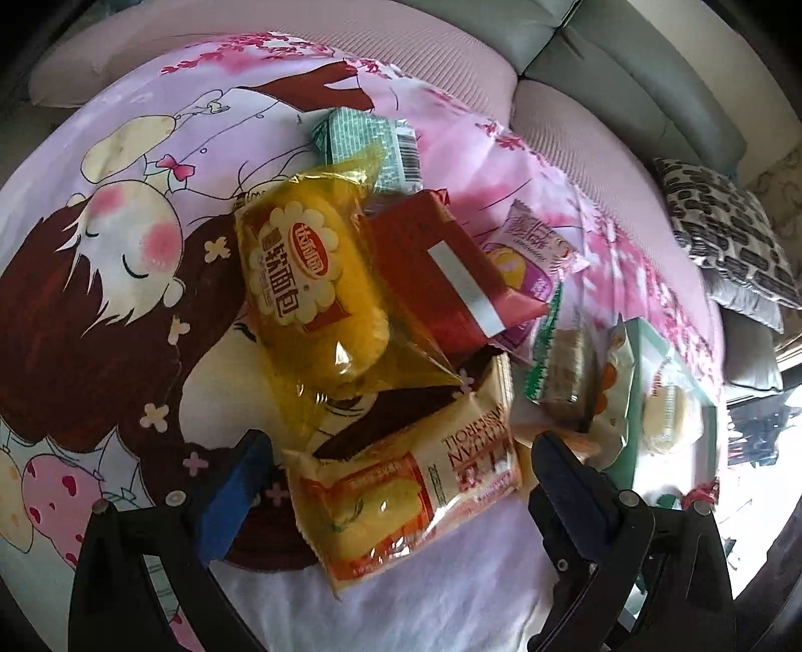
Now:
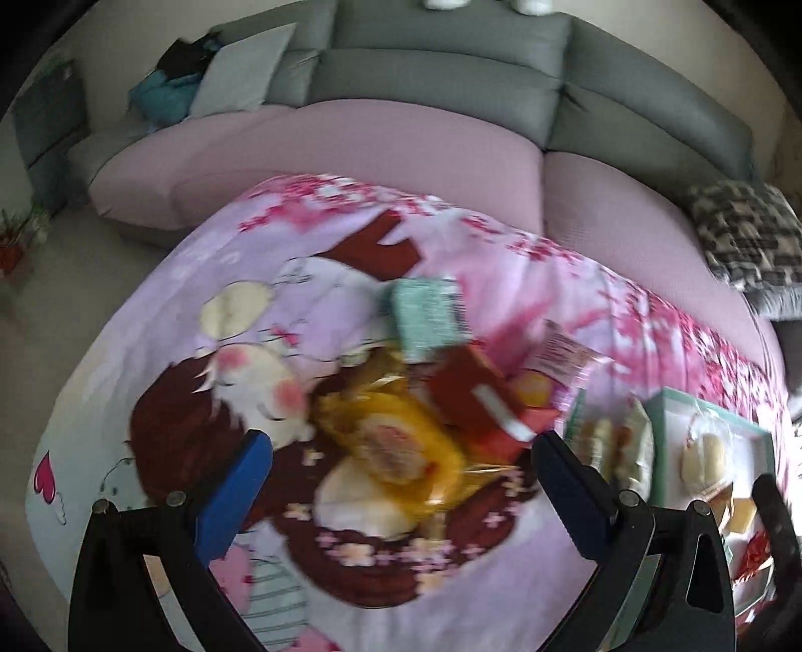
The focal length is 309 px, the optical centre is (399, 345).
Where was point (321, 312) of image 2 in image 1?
[229, 142]
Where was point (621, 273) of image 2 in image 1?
[590, 197]
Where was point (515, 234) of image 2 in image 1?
[483, 118]
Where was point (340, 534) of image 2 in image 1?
[211, 455]
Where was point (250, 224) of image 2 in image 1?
[175, 67]
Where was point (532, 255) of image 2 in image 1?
[499, 142]
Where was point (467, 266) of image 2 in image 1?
[426, 126]
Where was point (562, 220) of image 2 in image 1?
[531, 132]
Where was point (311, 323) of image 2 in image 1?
[212, 153]
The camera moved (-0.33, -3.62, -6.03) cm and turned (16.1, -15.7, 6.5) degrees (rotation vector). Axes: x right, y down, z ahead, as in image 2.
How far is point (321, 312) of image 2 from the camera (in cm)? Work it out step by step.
In image 1: (229, 142)
Lens distortion: too large to triangulate
Depth ≈ 23.0 cm
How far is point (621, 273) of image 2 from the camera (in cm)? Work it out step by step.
In image 1: (590, 197)
Lens distortion: too large to triangulate
Depth ≈ 33.1 cm
